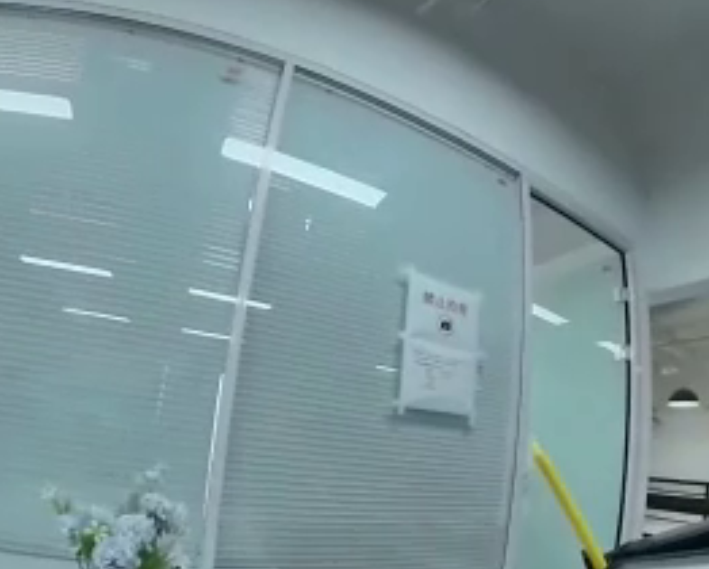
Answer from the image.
[INFO] depth at pixel (150, 467) (meters): 0.889
[INFO] range to pixel (537, 391) (meters): 1.702
[INFO] distance from camera to pixel (55, 107) (meters): 1.080
[INFO] nearer to lens (pixel (271, 483) / pixel (512, 437)): pixel (271, 483)
[INFO] pixel (304, 399) camera depth (meters): 1.134
[INFO] depth at pixel (577, 388) (meters): 1.832
